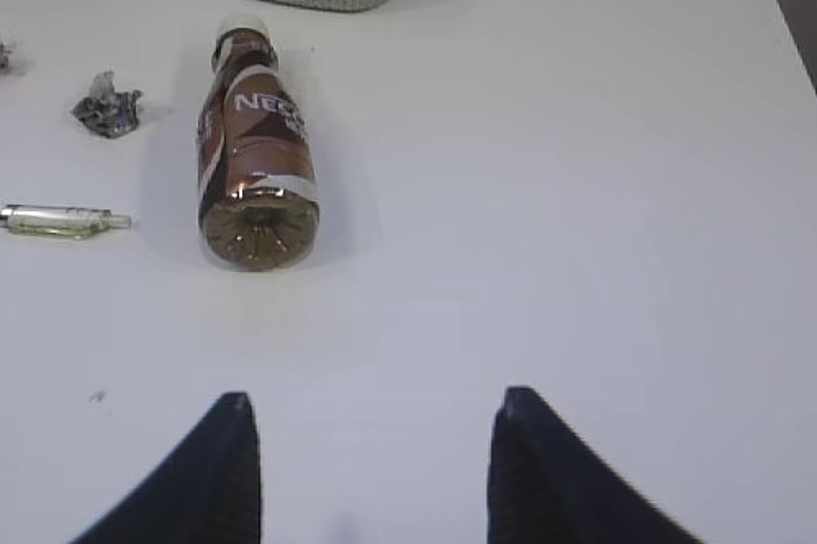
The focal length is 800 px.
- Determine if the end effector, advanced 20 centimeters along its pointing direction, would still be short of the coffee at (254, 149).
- Yes
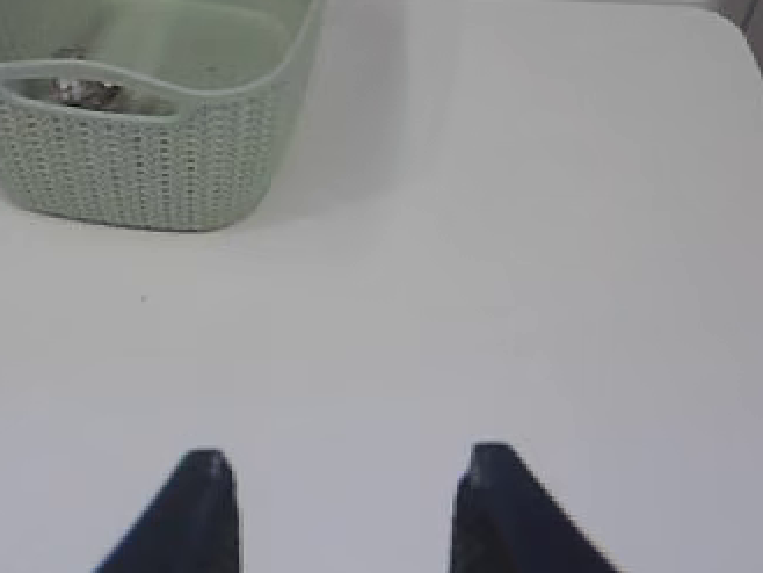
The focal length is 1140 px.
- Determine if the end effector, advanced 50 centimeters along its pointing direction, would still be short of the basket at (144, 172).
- No
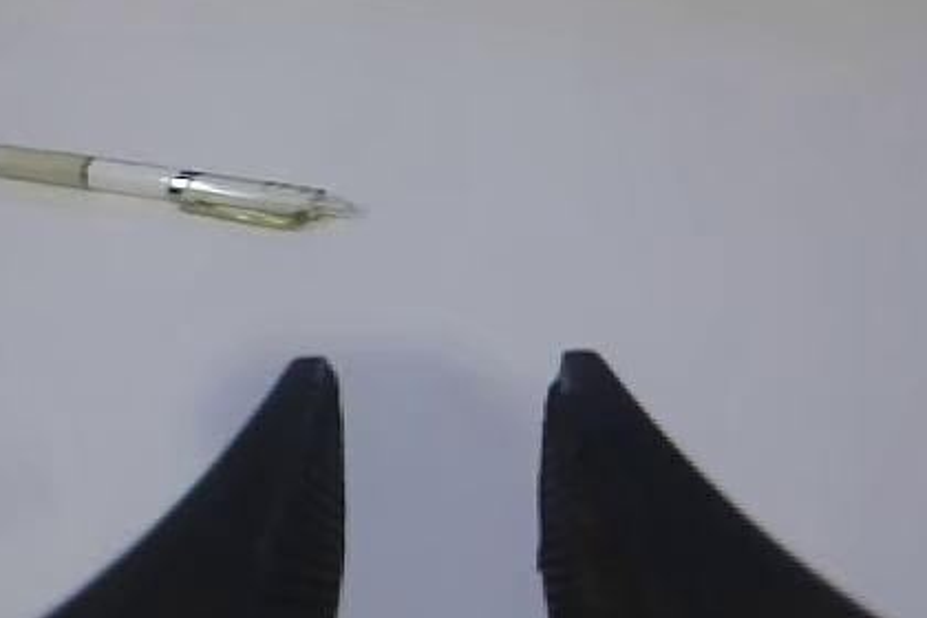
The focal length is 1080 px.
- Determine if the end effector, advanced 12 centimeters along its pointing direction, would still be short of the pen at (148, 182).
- Yes
